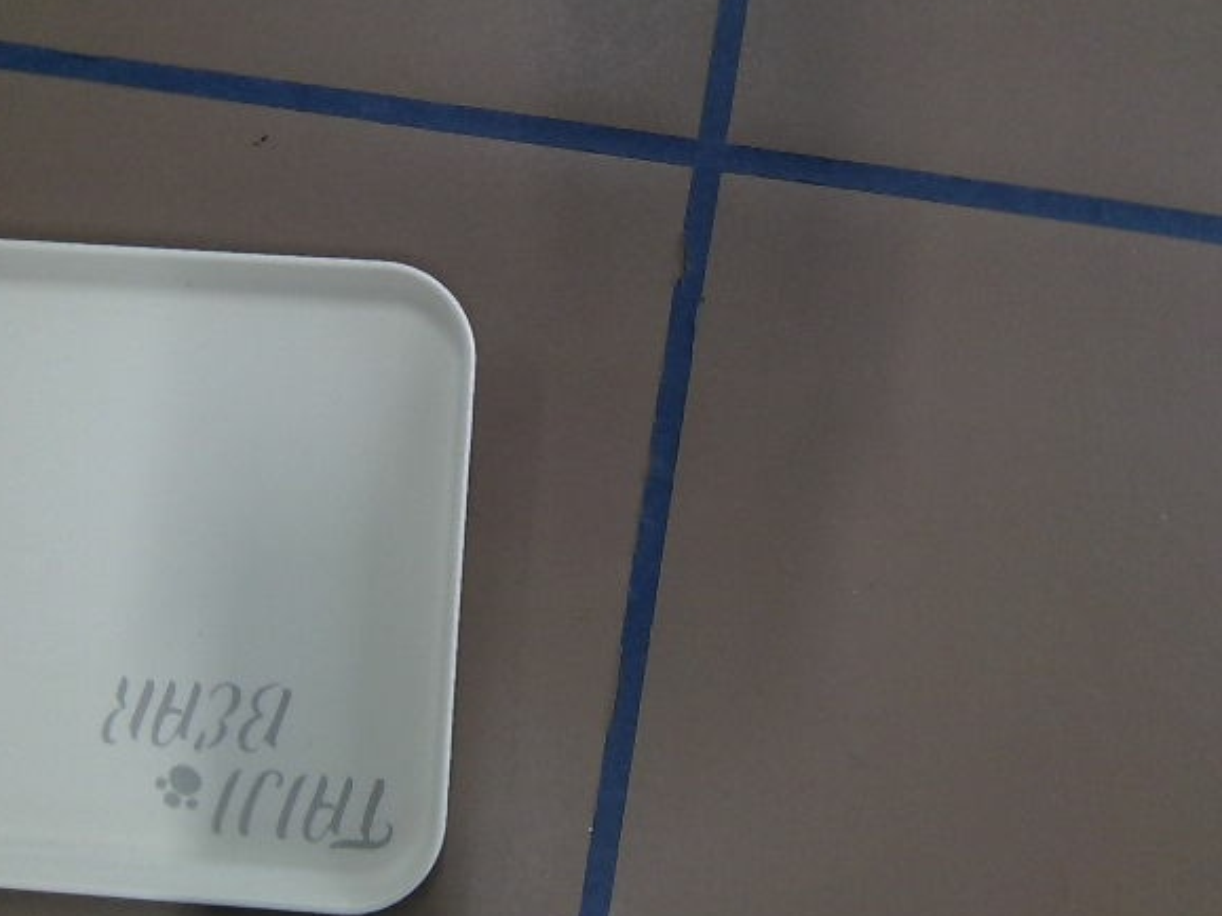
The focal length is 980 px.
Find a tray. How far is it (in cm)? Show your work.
Position in the image: (172, 473)
Endpoints: (140, 897), (177, 252)
Size in the image = sqrt((177 - 140)^2 + (897 - 252)^2) = 646 px
Actual size: about 22.7 cm
Depth = focal length * actual size / size in the image = 980 * 22.7 / 646 = 34.4 cm
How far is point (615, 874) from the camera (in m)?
0.34
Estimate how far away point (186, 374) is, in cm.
34.7
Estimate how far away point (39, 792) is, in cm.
34.5
